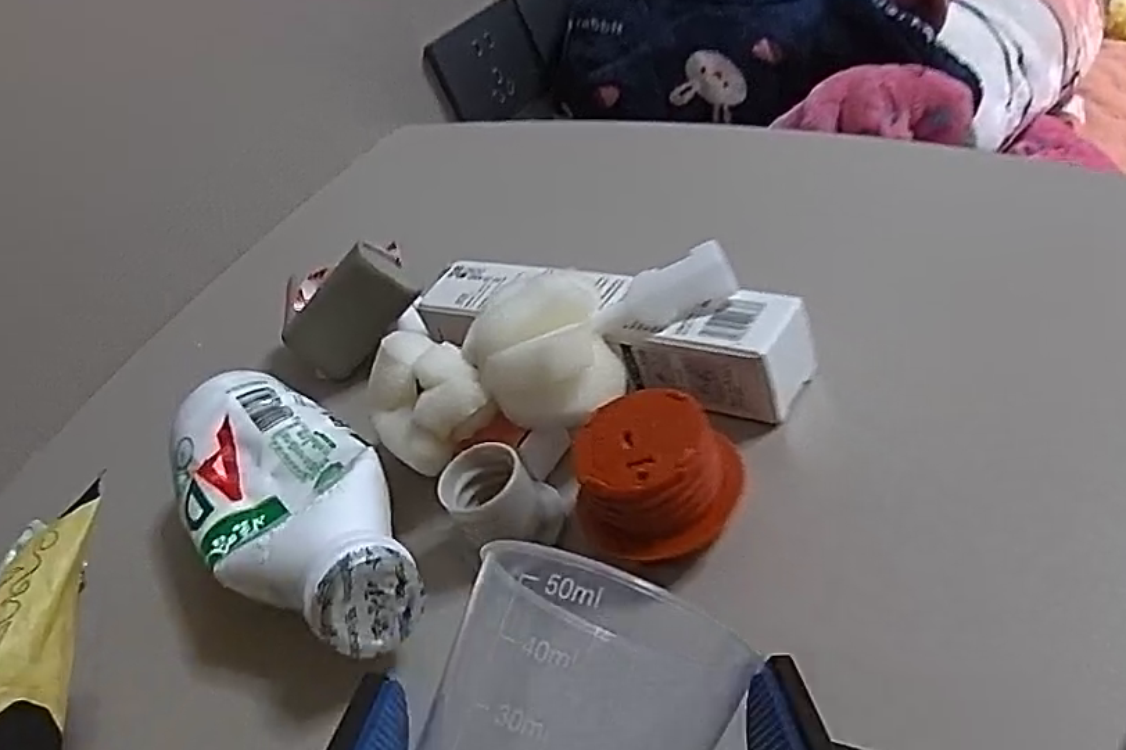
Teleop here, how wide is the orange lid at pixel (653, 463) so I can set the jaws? 4.1 cm
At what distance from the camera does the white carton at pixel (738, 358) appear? 22.9 cm
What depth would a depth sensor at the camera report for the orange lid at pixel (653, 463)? 20.3 cm
